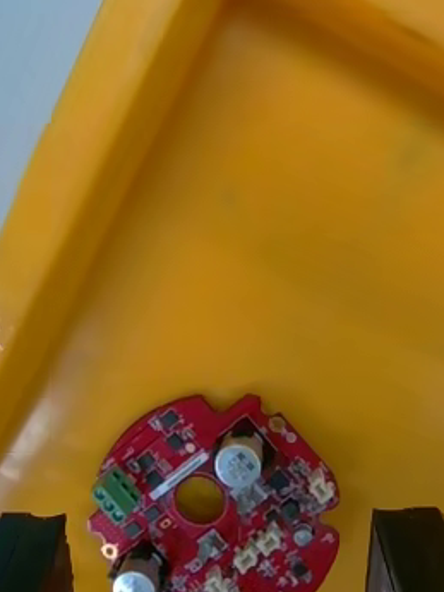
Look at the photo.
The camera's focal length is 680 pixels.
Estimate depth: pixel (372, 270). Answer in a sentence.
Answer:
In camera coordinates, pixel (372, 270) has a depth of 23.3 centimetres.
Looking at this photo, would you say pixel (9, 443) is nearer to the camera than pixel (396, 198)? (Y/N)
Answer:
N
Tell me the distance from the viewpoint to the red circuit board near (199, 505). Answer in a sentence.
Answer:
The estimated depth of the red circuit board near (199, 505) from the camera is 26.3 centimetres.
